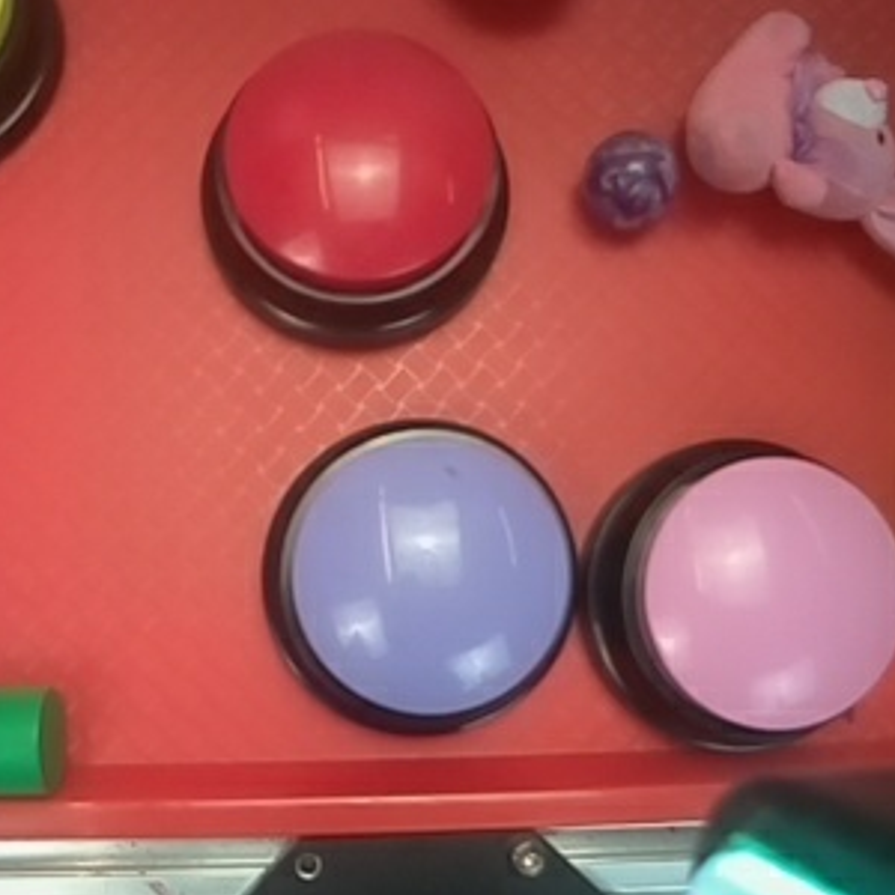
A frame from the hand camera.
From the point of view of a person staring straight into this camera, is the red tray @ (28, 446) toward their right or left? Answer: right
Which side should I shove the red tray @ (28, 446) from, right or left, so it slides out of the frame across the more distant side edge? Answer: left
